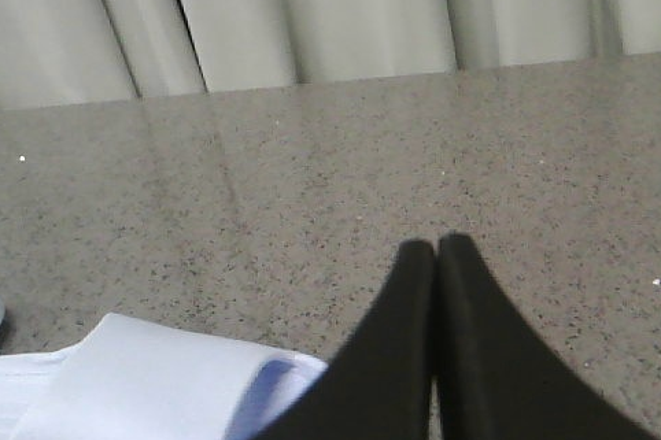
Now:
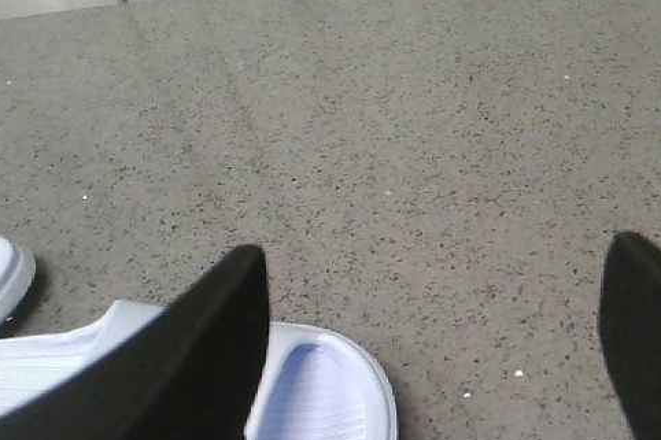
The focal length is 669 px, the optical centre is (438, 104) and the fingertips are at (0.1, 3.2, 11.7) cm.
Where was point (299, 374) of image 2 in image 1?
[274, 392]
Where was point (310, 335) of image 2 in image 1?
[285, 354]
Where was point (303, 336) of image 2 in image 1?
[278, 354]
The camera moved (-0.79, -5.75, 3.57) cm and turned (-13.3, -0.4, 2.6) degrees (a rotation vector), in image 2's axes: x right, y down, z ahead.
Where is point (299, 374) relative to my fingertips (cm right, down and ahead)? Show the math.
In image 1: (274, 392)
Lens distortion: small
With the camera's turn undone = (274, 392) rotated by (13.3, 0.4, -2.6) degrees = (299, 228)
Parallax in y = 228 - 374 = -146 px
Pixels from centre = 228 - 104 = 124 px
Depth = (focal length · move down - pixels from centre · move ahead) / parallax = (669 · (-5.75) - 124 · 3.57) / (-146) = (-3846.75 - 442.68) / (-146) = -4289.43 / (-146) = 29.4 cm
Right of the camera = (x - centre x) · depth / focal length = (299 - 438) · 29.4 / 669 = -6.1 cm
Down from the camera = (y - centre y) · depth / focal length = (374 - 104) · 29.4 / 669 = 11.9 cm
Offset = (right, down, depth) - fingertips = (-6.1, 11.9, 29.4) - (0.1, 3.2, 11.7) = (-6.2, 8.7, 17.7) cm
Between the fingers? no
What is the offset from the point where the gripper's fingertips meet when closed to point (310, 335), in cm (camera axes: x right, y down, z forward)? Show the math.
In image 1: (285, 354)
Lens distortion: small
With the camera's turn undone = (285, 354) rotated by (13.3, 0.4, -2.6) degrees = (306, 194)
Parallax in y = 194 - 335 = -141 px
Pixels from centre = 194 - 104 = 90 px
Depth = (focal length · move down - pixels from centre · move ahead) / parallax = (669 · (-5.75) - 90 · 3.57) / (-141) = (-3846.75 - 321.3) / (-141) = -4168.05 / (-141) = 29.6 cm
Right of the camera = (x - centre x) · depth / focal length = (310 - 438) · 29.6 / 669 = -5.7 cm
Down from the camera = (y - centre y) · depth / focal length = (335 - 104) · 29.6 / 669 = 10.2 cm
Offset = (right, down, depth) - fingertips = (-5.7, 10.2, 29.6) - (0.1, 3.2, 11.7) = (-5.8, 7.0, 17.9) cm
Between the fingers? no
